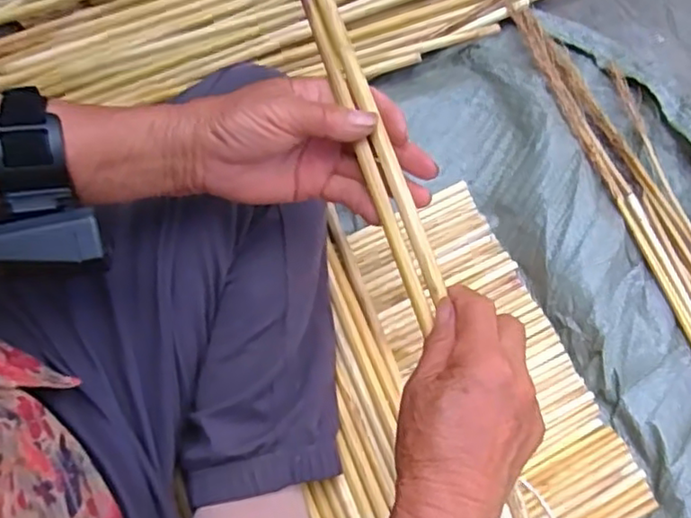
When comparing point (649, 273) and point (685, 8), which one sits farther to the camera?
point (685, 8)

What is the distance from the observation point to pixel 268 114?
0.371 meters

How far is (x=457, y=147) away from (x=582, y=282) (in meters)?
0.175

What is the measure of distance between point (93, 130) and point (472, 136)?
1.169ft

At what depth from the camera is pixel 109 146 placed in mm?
367

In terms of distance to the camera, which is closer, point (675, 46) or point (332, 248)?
point (332, 248)

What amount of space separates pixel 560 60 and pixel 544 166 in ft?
0.450

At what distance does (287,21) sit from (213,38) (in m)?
0.076

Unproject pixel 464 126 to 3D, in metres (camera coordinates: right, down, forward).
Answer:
(0.115, -0.127, 0.610)

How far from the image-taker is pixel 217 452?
1.468ft

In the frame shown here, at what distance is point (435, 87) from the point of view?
62.2 centimetres

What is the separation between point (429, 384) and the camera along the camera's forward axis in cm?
31.1

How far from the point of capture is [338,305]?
0.541 meters

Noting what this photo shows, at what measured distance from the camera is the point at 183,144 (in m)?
0.374

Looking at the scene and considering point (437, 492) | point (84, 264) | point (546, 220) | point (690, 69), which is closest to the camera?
point (437, 492)

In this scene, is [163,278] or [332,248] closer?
[163,278]

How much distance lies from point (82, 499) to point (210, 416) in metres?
0.139

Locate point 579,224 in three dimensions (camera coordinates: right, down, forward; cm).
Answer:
(20.2, -2.9, 53.9)

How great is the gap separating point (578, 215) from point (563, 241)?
0.028 m

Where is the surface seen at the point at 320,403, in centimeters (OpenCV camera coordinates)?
(-1.8, 10.9, 48.1)

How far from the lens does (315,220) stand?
0.483m

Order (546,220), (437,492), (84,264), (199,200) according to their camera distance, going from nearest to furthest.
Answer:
(437,492), (84,264), (199,200), (546,220)

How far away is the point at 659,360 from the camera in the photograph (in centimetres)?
51.6
